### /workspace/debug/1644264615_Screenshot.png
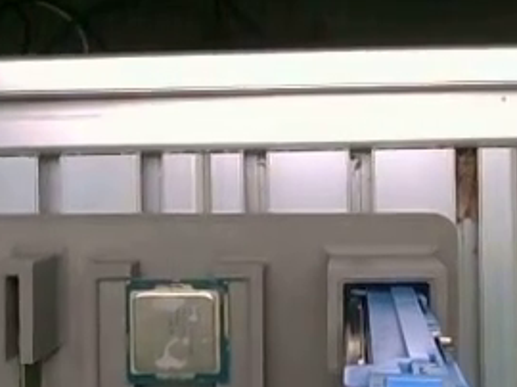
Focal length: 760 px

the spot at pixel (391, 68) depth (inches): 11.0
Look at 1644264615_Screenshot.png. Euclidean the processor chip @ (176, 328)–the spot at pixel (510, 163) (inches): 5.4
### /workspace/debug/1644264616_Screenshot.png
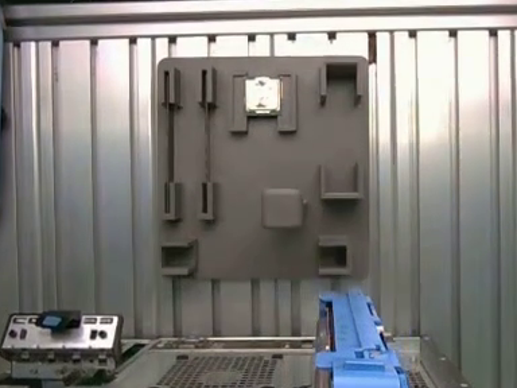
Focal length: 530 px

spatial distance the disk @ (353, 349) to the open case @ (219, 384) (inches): 9.4
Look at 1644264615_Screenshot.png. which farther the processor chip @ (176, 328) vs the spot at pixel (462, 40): spot at pixel (462, 40)
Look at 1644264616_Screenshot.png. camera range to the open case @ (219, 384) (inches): 15.3
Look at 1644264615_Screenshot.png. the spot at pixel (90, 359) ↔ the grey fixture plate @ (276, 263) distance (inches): 3.0
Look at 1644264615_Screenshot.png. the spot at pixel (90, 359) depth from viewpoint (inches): 11.2
